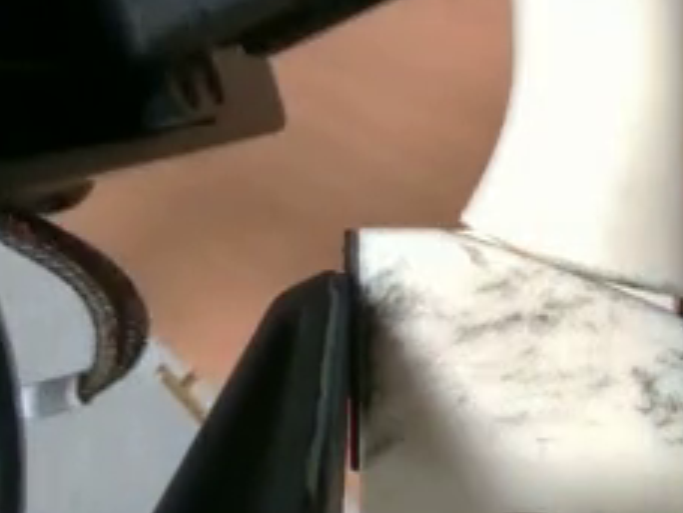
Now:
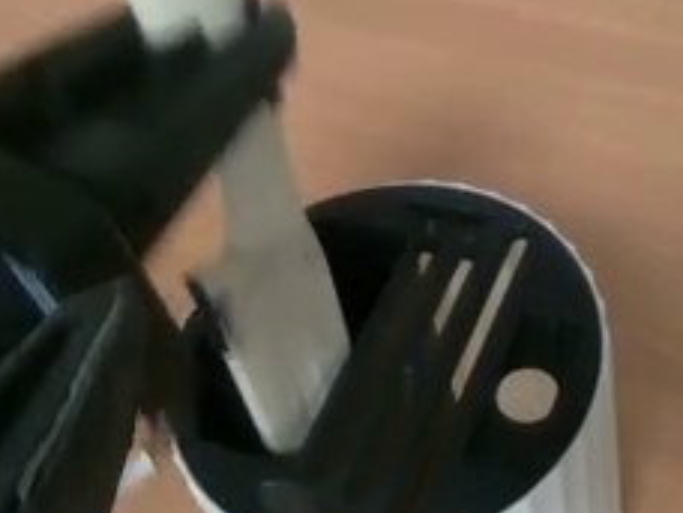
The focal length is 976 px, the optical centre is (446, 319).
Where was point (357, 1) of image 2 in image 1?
out of view
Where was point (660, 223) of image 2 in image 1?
out of view
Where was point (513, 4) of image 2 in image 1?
out of view
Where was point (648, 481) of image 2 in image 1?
out of view
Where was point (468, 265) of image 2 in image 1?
out of view
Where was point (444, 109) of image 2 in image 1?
out of view
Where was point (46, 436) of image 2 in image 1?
on the gripper
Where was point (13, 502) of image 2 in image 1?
on the gripper
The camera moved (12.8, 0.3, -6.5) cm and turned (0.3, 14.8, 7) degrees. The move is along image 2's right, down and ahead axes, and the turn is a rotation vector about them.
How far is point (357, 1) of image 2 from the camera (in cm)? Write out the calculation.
In image 1: out of view, so can't triangulate
Depth: about 76.4 cm
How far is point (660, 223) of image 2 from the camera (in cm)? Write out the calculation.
In image 1: out of view, so can't triangulate
Depth: about 57.5 cm
